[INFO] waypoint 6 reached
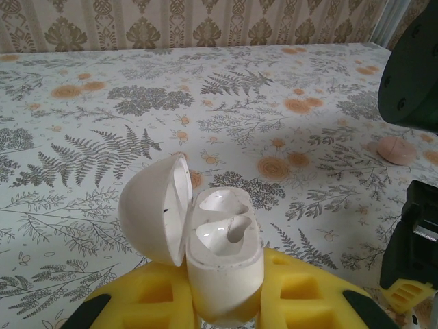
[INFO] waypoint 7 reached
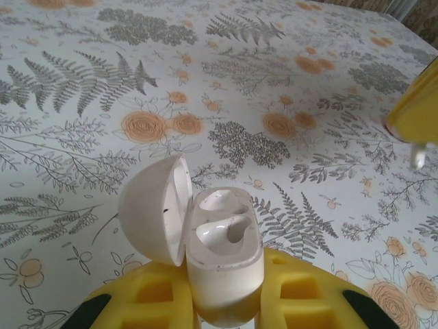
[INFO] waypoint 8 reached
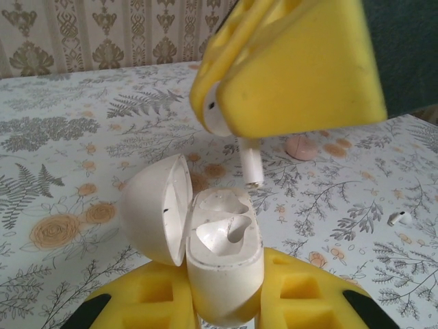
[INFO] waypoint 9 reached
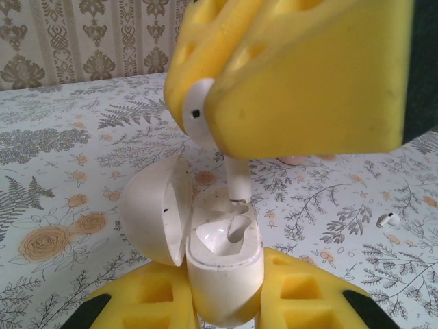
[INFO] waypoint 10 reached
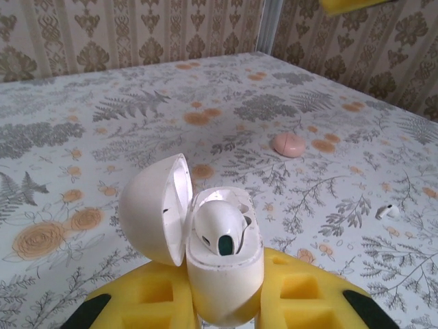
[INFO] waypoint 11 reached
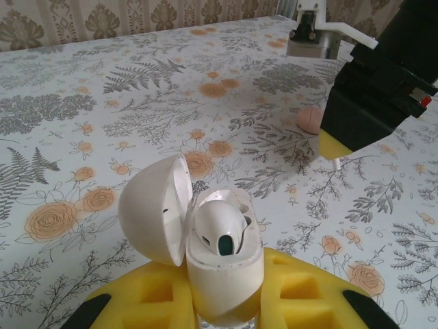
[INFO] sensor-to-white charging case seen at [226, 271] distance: 59 mm.
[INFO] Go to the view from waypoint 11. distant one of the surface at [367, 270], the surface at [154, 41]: The surface at [154, 41].
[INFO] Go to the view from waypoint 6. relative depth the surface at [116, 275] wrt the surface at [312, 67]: -377 mm.
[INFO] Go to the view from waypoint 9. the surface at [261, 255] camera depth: 68 mm.
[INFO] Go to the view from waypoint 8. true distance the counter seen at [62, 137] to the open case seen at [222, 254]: 367 mm.
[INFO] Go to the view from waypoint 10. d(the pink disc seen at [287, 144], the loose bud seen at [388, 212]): 158 mm.
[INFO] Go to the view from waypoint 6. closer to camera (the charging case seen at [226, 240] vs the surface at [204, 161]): The charging case seen at [226, 240].
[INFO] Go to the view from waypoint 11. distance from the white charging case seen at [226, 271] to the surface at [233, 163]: 255 mm.
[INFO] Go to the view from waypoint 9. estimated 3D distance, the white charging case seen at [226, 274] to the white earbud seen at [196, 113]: 38 mm.
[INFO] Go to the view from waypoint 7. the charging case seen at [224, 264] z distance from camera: 60 mm.
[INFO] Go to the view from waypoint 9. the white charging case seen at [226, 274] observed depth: 63 mm.
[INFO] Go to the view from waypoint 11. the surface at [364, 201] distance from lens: 293 mm.
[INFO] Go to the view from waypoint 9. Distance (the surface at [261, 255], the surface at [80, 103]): 508 mm.
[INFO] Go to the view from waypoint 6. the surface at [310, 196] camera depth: 304 mm.
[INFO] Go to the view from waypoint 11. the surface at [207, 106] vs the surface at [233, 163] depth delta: 80 mm.
